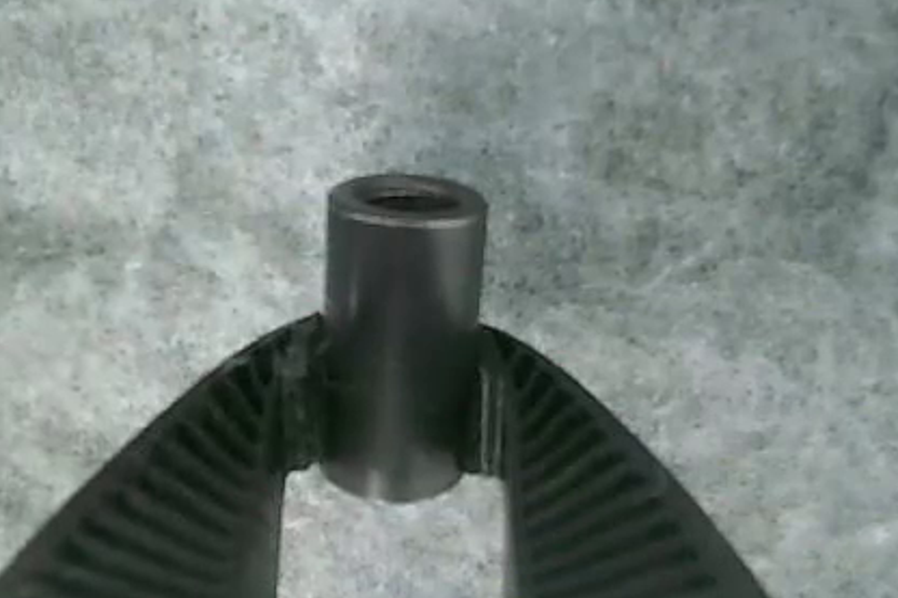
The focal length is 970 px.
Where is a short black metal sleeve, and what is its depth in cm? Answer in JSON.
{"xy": [404, 236], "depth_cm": 10.9}
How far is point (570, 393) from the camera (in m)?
0.11
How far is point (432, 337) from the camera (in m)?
0.11
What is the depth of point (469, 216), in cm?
11.1
